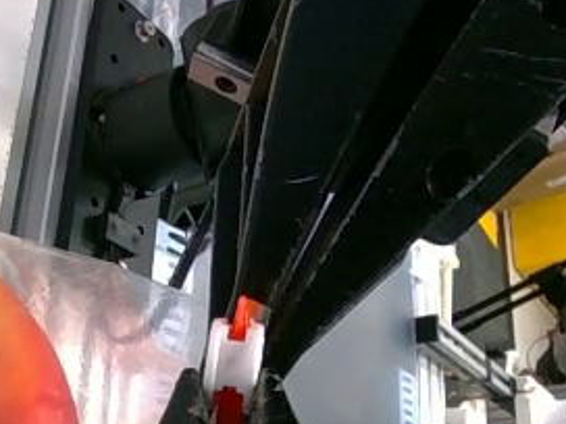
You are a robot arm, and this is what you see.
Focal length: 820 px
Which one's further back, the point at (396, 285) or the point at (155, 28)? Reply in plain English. The more distant is the point at (396, 285).
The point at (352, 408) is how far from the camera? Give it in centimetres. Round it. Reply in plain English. 70 centimeters or so.
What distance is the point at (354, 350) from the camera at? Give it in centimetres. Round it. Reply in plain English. Somewhere near 73 centimeters.
